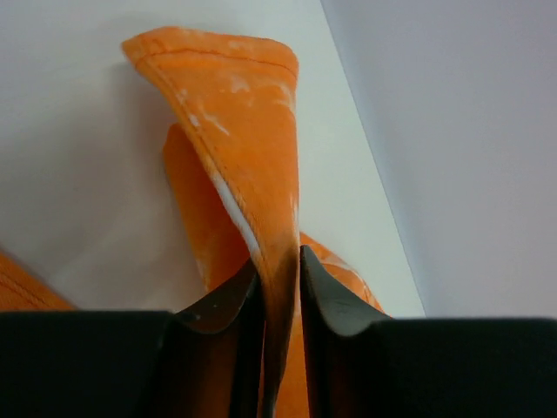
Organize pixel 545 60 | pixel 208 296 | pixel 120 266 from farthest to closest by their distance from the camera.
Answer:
pixel 545 60, pixel 120 266, pixel 208 296

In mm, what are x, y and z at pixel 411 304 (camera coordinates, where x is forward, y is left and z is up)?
(438, -165, -121)

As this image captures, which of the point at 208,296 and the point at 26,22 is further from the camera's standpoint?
the point at 26,22

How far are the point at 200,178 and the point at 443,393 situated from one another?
0.154 metres

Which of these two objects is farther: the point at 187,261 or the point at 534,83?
the point at 534,83

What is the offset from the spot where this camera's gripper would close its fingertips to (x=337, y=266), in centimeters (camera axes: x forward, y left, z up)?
(14.6, -4.8, -3.0)

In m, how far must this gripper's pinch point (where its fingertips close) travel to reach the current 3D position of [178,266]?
0.063

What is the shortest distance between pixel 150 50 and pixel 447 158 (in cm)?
34.3

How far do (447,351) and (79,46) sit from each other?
181mm

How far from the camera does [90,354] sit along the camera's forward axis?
3.2cm

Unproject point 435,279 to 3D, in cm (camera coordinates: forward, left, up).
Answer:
(48.5, -21.7, -9.8)

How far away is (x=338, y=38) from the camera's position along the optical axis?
1.191 ft

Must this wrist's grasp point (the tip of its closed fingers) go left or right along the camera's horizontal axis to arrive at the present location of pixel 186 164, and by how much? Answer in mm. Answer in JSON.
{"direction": "left", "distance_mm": 47}

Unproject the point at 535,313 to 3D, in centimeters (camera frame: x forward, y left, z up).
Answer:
(43.9, -32.8, -13.4)

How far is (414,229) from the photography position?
454mm

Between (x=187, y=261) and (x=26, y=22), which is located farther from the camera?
(x=187, y=261)

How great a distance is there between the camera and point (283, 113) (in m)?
0.157

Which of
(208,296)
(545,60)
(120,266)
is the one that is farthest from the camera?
(545,60)

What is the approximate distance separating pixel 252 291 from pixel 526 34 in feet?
1.107

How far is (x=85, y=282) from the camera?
14.4 centimetres

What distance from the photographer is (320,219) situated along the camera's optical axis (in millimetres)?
289

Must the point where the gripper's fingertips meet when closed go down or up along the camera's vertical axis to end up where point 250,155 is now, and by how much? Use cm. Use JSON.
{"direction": "up", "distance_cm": 3.9}

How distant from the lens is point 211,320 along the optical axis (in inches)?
2.84

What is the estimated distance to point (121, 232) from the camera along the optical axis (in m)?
0.158

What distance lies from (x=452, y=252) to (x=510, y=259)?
6.4 cm

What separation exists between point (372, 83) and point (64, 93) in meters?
0.312

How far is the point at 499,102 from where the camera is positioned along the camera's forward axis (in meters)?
0.326
